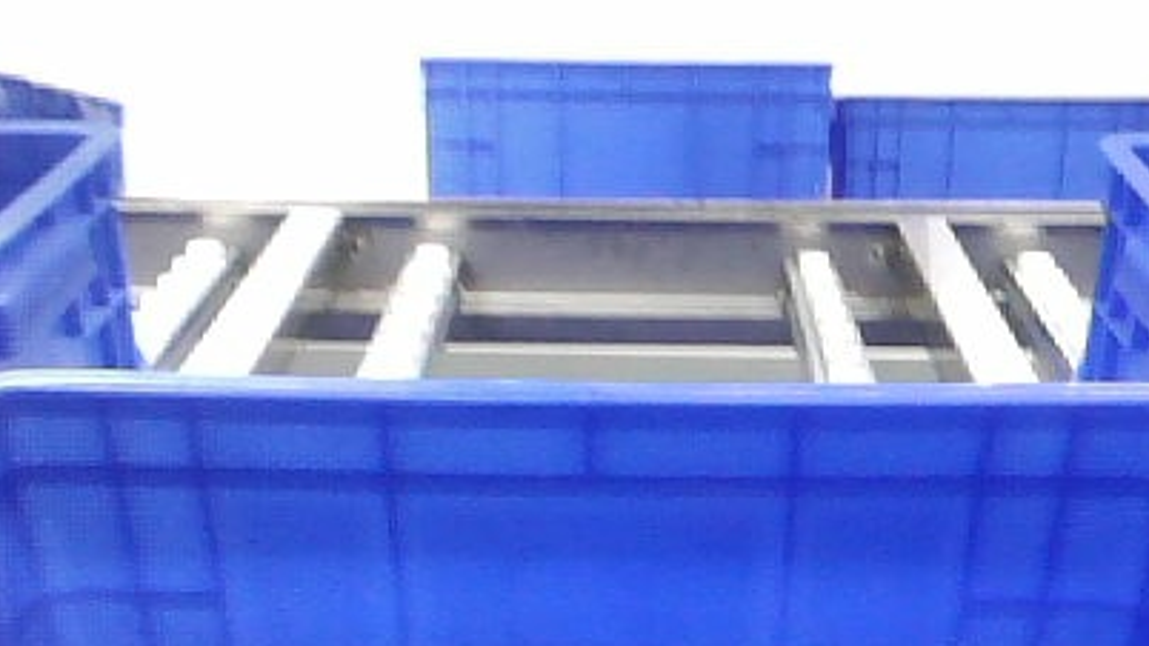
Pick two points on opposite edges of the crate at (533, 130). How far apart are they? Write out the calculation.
Real size ≈ 39.0 cm
Edges: (429, 128), (826, 133)
Apparent size = sqrt((826 - 429)^2 + (133 - 128)^2) = 397 px
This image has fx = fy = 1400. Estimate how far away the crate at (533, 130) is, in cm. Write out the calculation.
Distance = focal length * real size / apparent size = 1400 * 39.0 / 397 = 137.5 cm
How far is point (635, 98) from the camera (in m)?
1.37
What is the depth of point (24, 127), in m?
0.73
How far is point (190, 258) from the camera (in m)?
1.04
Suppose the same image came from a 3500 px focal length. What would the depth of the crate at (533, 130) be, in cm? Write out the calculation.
Distance = focal length * real size / apparent size = 3500 * 39.0 / 397 = 343.8 cm
